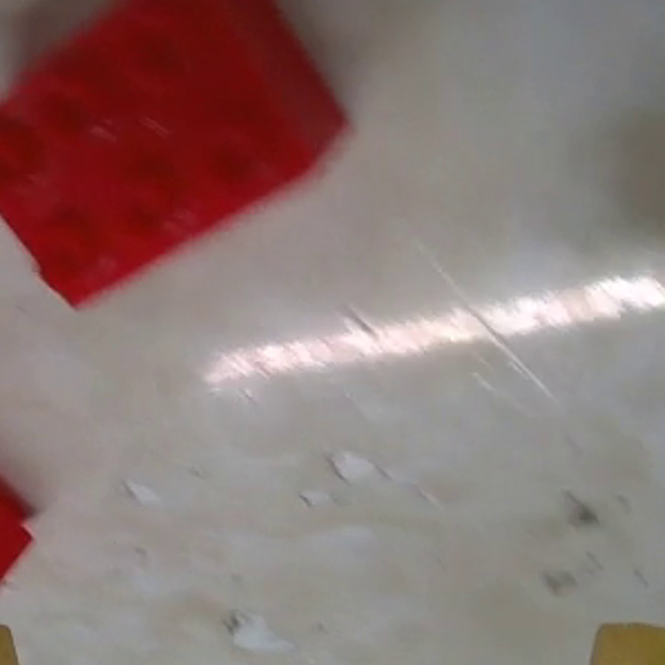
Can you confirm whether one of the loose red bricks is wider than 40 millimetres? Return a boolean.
False

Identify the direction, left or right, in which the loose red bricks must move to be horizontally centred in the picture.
right

